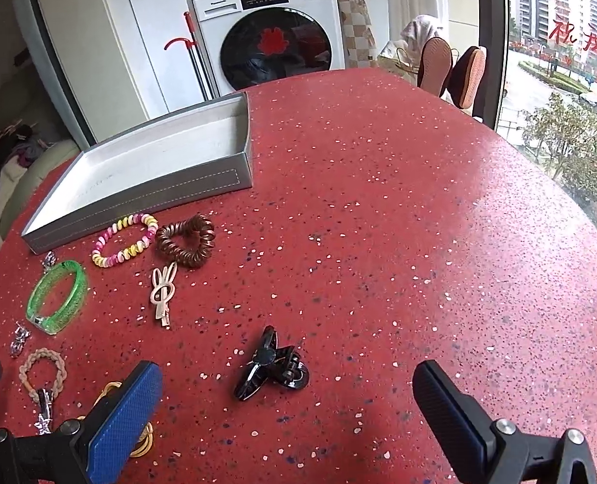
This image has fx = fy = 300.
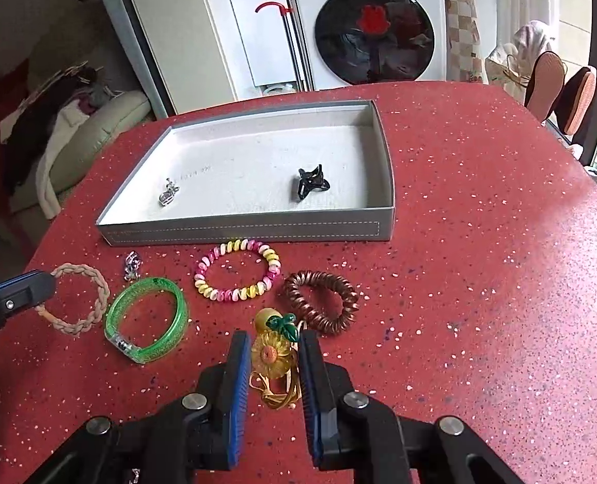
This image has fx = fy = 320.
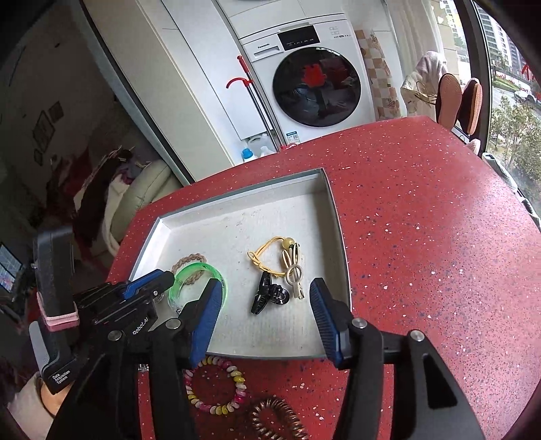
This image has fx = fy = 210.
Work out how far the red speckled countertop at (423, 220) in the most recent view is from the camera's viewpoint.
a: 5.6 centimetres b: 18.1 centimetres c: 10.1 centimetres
b
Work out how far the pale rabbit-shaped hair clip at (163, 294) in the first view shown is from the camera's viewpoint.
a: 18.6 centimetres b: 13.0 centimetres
a
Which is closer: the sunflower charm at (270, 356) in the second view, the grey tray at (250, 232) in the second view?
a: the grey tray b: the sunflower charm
b
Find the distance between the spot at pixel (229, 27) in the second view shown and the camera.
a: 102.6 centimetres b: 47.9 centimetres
a
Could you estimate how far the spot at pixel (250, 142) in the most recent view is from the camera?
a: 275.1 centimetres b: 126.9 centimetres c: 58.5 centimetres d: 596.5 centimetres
b
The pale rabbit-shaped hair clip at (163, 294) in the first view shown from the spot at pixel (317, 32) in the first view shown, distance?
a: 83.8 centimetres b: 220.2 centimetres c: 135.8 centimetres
c
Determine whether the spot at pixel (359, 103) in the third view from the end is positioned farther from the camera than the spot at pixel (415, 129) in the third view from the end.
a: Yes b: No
a
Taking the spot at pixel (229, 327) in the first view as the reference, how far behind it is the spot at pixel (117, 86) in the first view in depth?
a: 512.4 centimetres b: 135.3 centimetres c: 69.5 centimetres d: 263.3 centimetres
c
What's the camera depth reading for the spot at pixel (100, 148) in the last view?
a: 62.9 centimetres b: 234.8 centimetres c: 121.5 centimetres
c
